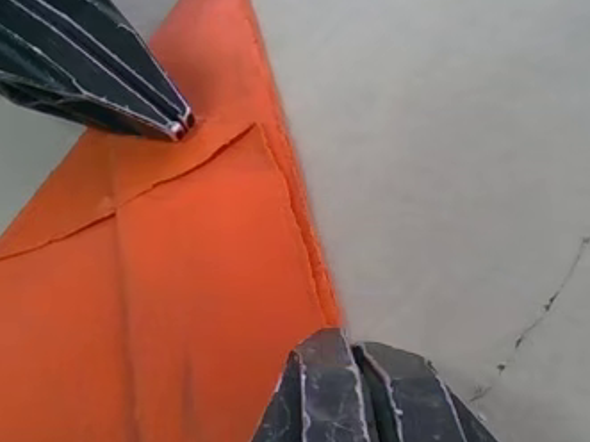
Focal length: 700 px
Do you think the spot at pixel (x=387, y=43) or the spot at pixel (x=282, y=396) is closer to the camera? spot at pixel (x=282, y=396)
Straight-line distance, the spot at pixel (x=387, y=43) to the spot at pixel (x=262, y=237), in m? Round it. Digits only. 0.05
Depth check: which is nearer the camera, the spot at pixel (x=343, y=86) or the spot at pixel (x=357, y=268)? spot at pixel (x=357, y=268)
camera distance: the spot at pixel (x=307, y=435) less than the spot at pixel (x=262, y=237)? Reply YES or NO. YES
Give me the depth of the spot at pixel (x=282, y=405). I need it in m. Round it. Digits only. 0.08
